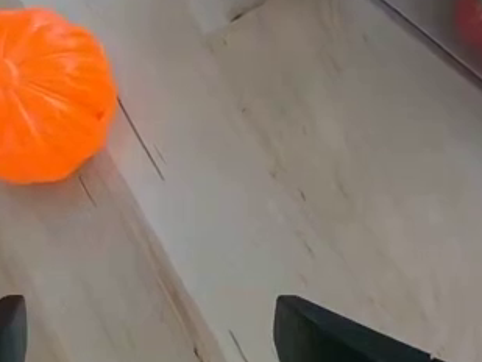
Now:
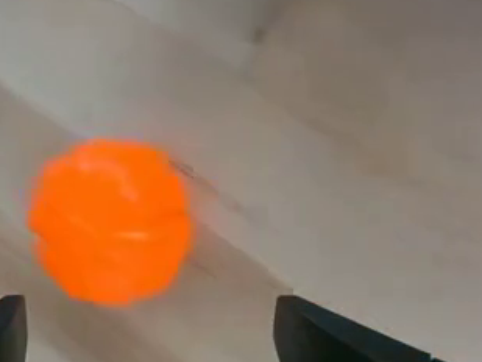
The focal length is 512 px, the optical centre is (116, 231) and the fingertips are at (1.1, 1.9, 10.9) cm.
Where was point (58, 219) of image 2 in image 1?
out of view
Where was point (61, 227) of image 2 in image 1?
out of view
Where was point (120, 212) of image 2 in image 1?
[52, 76]
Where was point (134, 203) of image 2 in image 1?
[68, 74]
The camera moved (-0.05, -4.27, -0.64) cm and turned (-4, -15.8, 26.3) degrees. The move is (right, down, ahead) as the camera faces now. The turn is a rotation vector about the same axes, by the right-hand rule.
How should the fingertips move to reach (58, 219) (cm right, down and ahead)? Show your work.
Match in image 1: out of view, so can't triangulate
Estimated depth ≈ 14.9 cm
Right of the camera = (x - centre x) × depth / focal length = (58 - 116) × 14.9 / 512 = -1.7 cm
Down from the camera = (y - centre y) × depth / focal length = (219 - 231) × 14.9 / 512 = -0.3 cm
Offset = (right, down, depth) - fingertips = (-1.7, -0.3, 14.9) - (1.1, 1.9, 10.9) = (-2.8, -2.2, 4.0) cm
Would the fingertips close on that exact spot? no
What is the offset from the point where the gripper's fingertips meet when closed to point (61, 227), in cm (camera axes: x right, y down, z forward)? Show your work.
Match in image 1: out of view, so can't triangulate
Estimated depth ≈ 14.9 cm
Right of the camera = (x - centre x) × depth / focal length = (61 - 116) × 14.9 / 512 = -1.6 cm
Down from the camera = (y - centre y) × depth / focal length = (227 - 231) × 14.9 / 512 = -0.1 cm
Offset = (right, down, depth) - fingertips = (-1.6, -0.1, 14.9) - (1.1, 1.9, 10.9) = (-2.7, -2.0, 4.0) cm
Would the fingertips close on that exact spot? no
